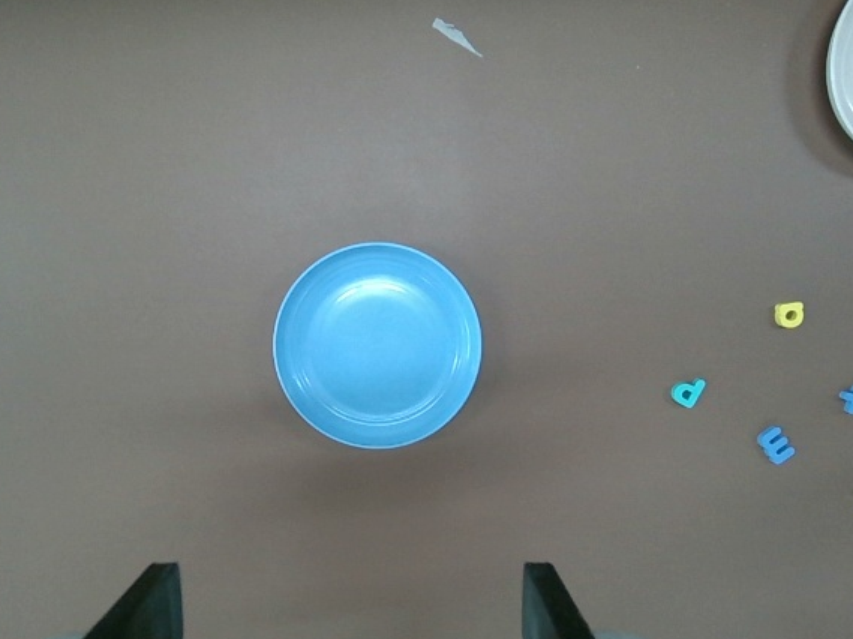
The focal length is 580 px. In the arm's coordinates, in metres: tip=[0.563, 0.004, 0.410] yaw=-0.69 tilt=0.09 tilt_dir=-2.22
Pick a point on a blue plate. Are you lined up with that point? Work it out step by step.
Blue plate: pixel (377, 342)
Spot straight below the gripper: (377, 345)
Error right in the image: about -0.001 m
Error up in the image: about 0.002 m
Image right, in the arm's axes = (cos(yaw), sin(yaw)) = (cos(-0.69), sin(-0.69)) = (0.771, -0.637)
Image up, in the arm's axes = (-sin(yaw), cos(yaw)) = (0.637, 0.771)
Move = error right * image right + error up * image up = -0.001 * (0.771, -0.637) + 0.002 * (0.637, 0.771) = (0.001, 0.002) m
Goal = tip + move = (0.563, 0.004) + (0.001, 0.002) = (0.564, 0.006) m
Distance to move = sqrt(0.001^2 + 0.002^2) = 0.002 m
Lined up (within 0.02 m)? 0.002 < 0.02, so yes
